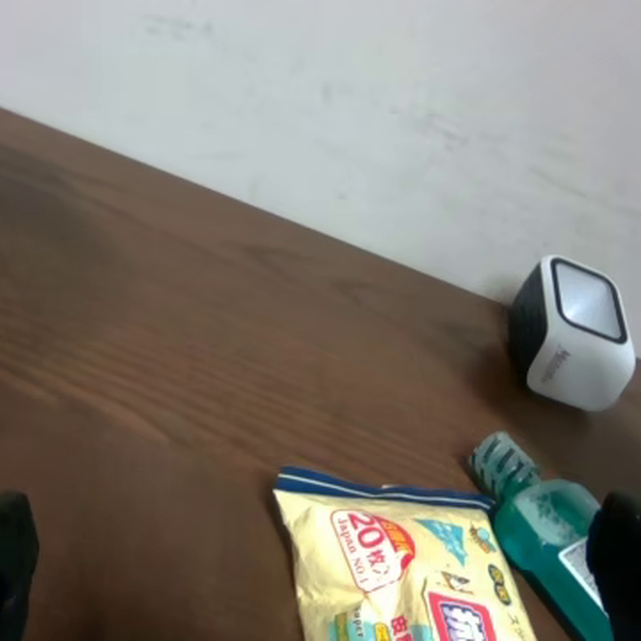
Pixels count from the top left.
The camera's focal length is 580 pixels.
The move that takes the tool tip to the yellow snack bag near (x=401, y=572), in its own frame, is 0.044 metres right, 0.141 metres down and 0.110 metres forward.
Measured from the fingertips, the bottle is 0.276 metres away.
